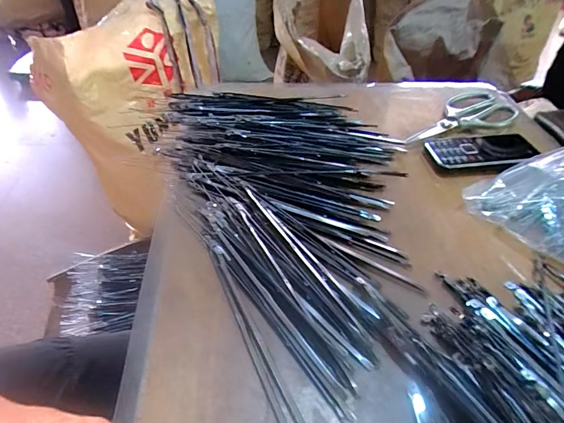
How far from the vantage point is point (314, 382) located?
0.796ft

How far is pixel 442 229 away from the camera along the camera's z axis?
0.351 meters

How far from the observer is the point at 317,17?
39.79 inches

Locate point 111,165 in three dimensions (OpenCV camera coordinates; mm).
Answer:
(-386, -103, 804)

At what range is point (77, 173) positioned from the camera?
4.150 feet

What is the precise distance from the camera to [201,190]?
0.362 meters

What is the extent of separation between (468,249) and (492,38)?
768mm

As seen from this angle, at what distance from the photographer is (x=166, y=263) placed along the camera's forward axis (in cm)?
31.1

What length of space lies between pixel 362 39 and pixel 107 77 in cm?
50.6

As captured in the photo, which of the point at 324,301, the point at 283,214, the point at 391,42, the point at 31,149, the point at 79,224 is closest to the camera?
the point at 324,301

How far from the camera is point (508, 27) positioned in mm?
1554

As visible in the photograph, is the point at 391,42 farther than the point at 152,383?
Yes

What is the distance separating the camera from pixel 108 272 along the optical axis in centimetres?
84.9

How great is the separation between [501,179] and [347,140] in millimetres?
167

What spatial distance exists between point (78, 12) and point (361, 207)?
1.789 metres

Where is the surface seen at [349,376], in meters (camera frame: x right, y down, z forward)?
(0.047, 0.114, 0.246)

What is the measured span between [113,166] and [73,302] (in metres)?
0.325

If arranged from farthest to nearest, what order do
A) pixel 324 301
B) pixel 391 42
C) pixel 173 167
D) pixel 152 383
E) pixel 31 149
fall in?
pixel 31 149 > pixel 391 42 > pixel 173 167 > pixel 324 301 > pixel 152 383

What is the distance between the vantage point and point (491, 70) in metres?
0.768

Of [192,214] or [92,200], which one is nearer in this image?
[192,214]

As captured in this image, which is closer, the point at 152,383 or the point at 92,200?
the point at 152,383

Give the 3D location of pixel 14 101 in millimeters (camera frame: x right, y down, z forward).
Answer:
(-1360, -561, 1809)

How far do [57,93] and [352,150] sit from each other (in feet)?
1.946
